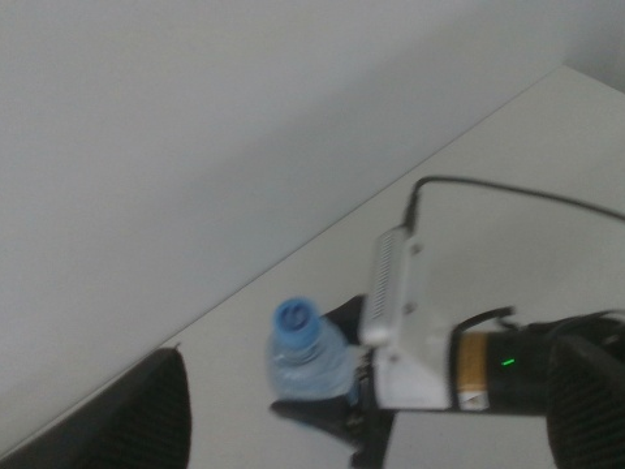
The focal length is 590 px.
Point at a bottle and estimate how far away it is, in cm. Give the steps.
Pixel: (310, 357)
Endpoints: (268, 350), (348, 350)
Size in the image = 348 - 268 = 80 px
Actual size ≈ 5.8 cm
Distance from the camera = focal length × actual size / size in the image = 590 × 5.8 / 80 = 42.8 cm
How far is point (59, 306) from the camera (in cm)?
52.9
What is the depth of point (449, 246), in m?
0.685
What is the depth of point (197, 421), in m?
0.585
